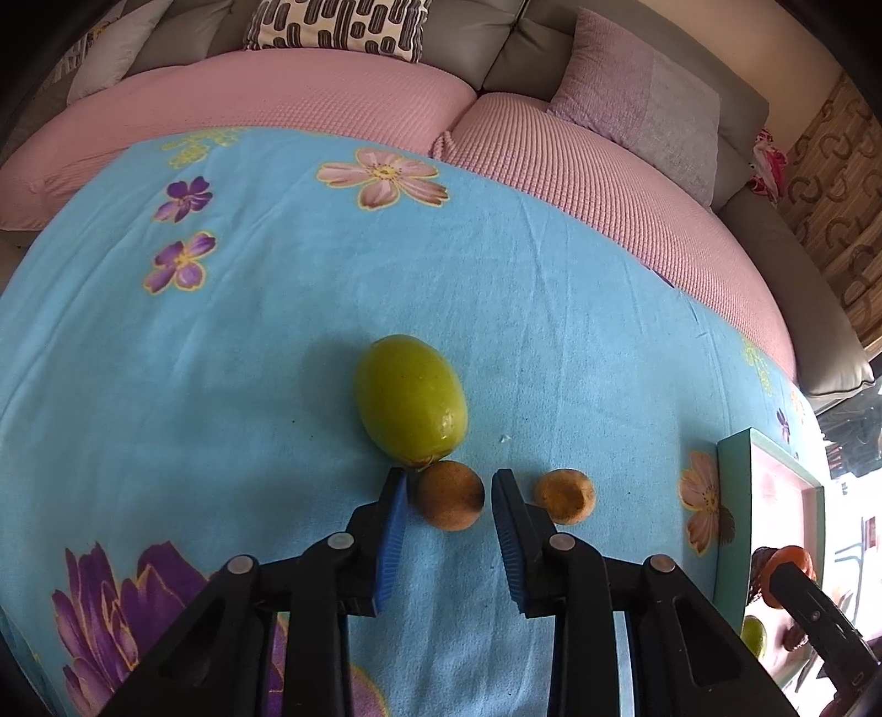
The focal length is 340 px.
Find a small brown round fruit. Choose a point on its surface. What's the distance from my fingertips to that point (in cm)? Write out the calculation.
Where the fingertips would meet: pixel (446, 477), depth: about 13.1 cm
Small brown round fruit: pixel (448, 486), depth: about 11.6 cm
Forward = object depth - fingertip depth = 11.6 - 13.1 = -1.5 cm
Right of the fingertips: about 0.1 cm
Down from the fingertips: about 0.0 cm
Distance = sqrt(forward^2 + right^2 + down^2) = sqrt((-1.5)^2 + 0.1^2 + 0.0^2) = 1.5 cm
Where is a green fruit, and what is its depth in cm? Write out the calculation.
Location: (408, 391)
Edge pixels: (378, 340), (440, 457)
Apparent size = sqrt((440 - 378)^2 + (457 - 340)^2) = 132 px
True size: about 4.8 cm
Distance from the camera = focal length * true size / apparent size = 340 * 4.8 / 132 = 12.4 cm
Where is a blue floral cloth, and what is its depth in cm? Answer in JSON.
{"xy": [188, 322], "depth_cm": 11.7}
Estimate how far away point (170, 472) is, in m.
0.09
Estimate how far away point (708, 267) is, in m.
0.33
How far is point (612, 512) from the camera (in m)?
0.14
